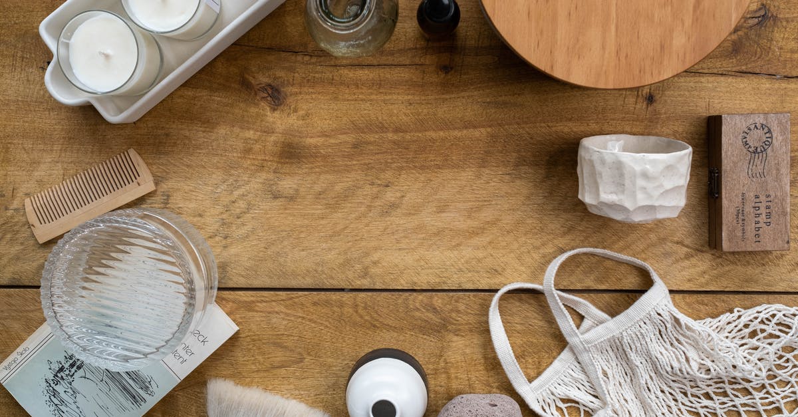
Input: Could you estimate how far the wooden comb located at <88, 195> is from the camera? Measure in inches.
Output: Around 21.2 inches
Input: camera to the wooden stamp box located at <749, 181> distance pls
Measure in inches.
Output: Around 20.1 inches
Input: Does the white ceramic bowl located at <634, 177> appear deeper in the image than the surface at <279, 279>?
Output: Nope
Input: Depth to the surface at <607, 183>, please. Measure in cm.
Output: Around 48.0 centimetres
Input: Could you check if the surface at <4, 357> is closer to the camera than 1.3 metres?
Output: Yep
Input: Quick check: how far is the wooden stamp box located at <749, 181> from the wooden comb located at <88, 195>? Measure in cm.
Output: Around 50.6 centimetres
